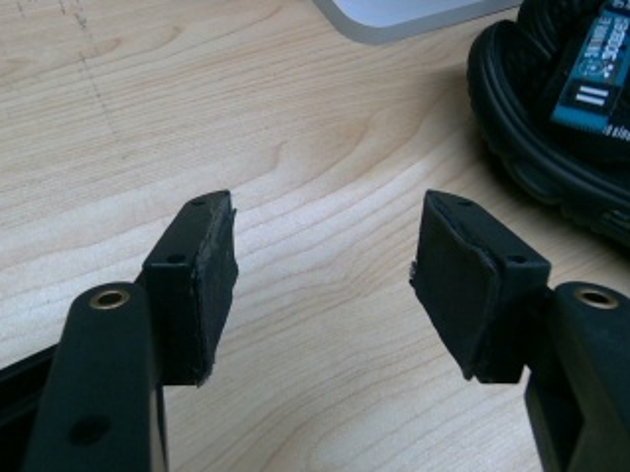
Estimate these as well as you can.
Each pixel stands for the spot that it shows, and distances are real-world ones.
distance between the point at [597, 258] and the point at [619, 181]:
4.0 cm
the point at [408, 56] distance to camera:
25.7 cm
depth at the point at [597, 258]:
20.9 cm
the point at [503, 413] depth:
16.5 cm
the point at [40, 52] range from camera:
21.0 cm
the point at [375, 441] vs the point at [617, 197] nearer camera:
the point at [375, 441]
